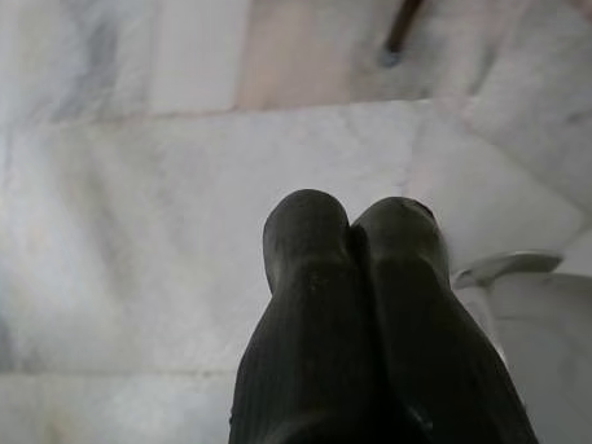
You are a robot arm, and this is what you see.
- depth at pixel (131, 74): 65.9 cm
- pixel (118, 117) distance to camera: 66.1 cm
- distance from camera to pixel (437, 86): 60.6 cm
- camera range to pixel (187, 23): 65.0 cm
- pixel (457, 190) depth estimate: 60.2 cm
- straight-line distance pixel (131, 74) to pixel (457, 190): 43.2 cm
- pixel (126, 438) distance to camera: 66.4 cm
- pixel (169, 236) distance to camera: 64.9 cm
